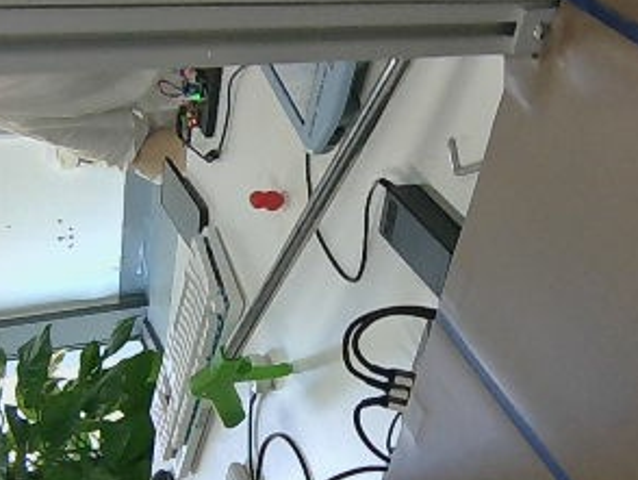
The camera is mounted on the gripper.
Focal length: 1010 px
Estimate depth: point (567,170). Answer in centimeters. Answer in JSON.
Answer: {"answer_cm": 55.4}
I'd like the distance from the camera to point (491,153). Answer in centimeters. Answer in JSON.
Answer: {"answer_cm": 61.3}
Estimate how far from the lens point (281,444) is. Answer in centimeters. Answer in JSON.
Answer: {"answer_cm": 116.6}
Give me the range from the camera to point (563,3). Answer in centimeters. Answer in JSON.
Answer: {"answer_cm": 53.4}
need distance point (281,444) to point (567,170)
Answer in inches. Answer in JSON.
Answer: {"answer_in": 27.4}
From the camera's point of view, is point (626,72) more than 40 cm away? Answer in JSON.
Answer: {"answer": true}
